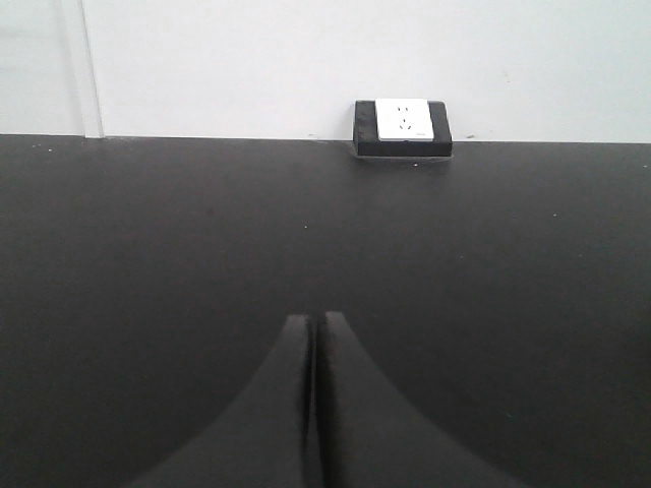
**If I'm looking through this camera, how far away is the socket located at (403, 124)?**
Around 78.7 cm.

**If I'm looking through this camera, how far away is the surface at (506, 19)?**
Around 78.5 cm.

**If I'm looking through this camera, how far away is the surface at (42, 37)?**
Around 77.9 cm.

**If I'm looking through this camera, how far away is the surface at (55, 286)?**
Around 43.0 cm.

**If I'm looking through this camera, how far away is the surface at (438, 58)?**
Around 80.9 cm.

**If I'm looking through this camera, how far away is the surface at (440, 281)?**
Around 45.1 cm.

